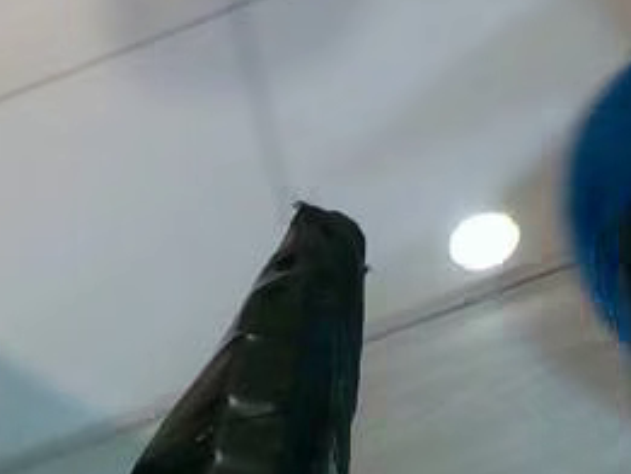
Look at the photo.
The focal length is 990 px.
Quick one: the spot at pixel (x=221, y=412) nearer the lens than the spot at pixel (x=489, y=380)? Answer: Yes.
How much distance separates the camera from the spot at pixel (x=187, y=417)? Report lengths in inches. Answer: Approx. 3.0 inches.
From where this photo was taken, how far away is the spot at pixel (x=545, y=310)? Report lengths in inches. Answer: Approx. 34.5 inches.
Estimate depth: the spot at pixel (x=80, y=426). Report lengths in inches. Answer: Approx. 37.6 inches.
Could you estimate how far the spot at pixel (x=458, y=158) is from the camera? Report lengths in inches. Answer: Approx. 38.6 inches.
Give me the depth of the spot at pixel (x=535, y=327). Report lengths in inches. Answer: Approx. 34.3 inches.
